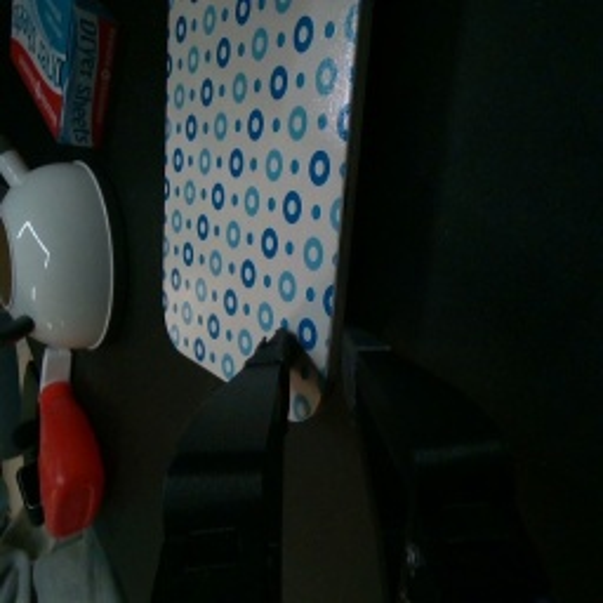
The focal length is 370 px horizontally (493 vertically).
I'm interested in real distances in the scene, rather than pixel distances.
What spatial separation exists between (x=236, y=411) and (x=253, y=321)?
6.5cm

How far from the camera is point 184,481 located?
0.236 ft

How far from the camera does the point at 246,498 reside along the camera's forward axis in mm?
71

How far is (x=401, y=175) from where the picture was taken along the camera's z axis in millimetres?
131

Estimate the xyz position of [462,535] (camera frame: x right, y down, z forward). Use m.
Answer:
(0.031, 0.033, 0.070)

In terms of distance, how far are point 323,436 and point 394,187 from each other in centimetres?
8.4

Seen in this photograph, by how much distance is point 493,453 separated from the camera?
0.072 meters

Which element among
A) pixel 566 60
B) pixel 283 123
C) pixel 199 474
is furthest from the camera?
pixel 283 123

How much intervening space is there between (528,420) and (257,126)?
12.0 centimetres

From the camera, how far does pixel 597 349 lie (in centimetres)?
9.9

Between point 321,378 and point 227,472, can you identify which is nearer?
point 227,472

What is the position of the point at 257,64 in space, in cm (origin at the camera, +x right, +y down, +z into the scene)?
(-1.6, -6.8, 14.1)

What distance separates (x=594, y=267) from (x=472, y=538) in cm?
6.8

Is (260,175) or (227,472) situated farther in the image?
(260,175)

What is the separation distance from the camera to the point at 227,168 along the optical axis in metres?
0.156

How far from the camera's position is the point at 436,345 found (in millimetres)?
127

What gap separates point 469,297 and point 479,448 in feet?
0.179

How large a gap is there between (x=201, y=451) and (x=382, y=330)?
0.083 m

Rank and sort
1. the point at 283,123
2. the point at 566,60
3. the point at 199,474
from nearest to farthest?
the point at 199,474 → the point at 566,60 → the point at 283,123

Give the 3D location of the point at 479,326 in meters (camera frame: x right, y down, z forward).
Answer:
(0.057, 0.006, 0.118)

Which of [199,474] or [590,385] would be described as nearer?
[199,474]

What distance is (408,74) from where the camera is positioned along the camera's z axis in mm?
127

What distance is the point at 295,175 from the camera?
0.436 feet
